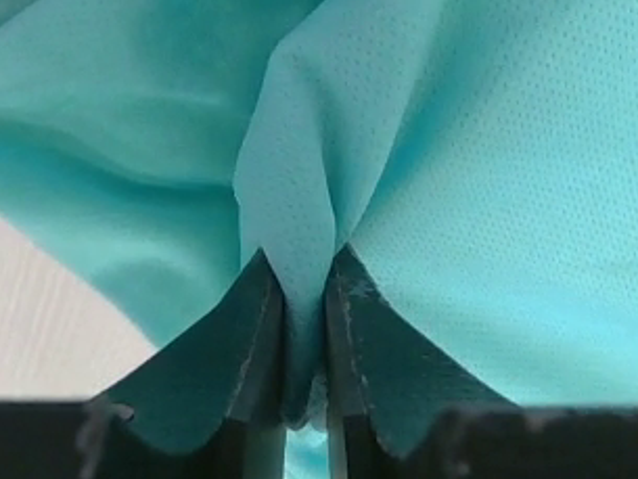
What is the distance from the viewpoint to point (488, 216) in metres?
0.153

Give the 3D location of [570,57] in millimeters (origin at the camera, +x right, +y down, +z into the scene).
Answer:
(43, -31, 137)

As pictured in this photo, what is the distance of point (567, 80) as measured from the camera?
0.139m

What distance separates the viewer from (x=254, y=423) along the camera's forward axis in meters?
0.071

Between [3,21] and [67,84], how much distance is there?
0.057 feet

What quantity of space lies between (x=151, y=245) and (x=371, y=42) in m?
0.076

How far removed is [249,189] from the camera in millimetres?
138

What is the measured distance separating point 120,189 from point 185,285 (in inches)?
1.03

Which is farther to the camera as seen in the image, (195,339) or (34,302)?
(34,302)

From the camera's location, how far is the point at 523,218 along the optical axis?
6.06 inches

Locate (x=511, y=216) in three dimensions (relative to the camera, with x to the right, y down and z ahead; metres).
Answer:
(0.036, -0.004, 0.153)

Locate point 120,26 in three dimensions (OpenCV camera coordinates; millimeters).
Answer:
(-37, -40, 151)

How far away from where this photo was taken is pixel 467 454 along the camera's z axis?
3.3cm

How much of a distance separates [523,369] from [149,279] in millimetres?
86

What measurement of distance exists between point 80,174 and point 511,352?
101 mm

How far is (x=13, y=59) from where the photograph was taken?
5.92 inches

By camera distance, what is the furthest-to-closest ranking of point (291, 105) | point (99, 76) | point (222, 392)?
point (99, 76) > point (291, 105) > point (222, 392)

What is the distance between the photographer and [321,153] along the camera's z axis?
0.434 ft

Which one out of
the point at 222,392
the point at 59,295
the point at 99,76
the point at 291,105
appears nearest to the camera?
the point at 222,392

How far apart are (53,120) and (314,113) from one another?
0.063 meters

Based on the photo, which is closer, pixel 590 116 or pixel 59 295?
pixel 590 116

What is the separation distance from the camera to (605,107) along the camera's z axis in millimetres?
143
